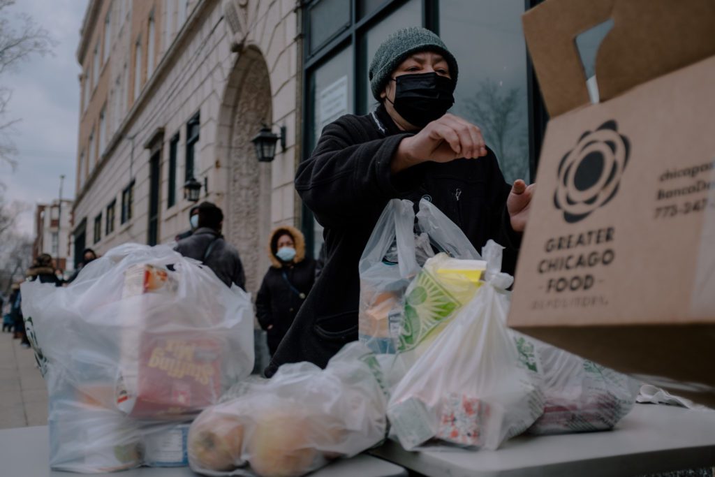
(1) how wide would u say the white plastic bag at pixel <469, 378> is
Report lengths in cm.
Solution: I'd estimate 22.6 cm.
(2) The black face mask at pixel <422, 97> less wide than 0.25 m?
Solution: yes
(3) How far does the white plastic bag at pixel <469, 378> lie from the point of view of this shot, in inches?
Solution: 65.2 in or so.
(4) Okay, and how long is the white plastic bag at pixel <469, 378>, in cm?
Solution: It measures roughly 34.5 cm.
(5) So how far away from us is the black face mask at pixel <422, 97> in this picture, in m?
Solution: It's roughly 2.386 m from the lens.
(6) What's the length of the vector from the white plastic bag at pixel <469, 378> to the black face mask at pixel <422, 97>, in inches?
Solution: I get 36.7 in.
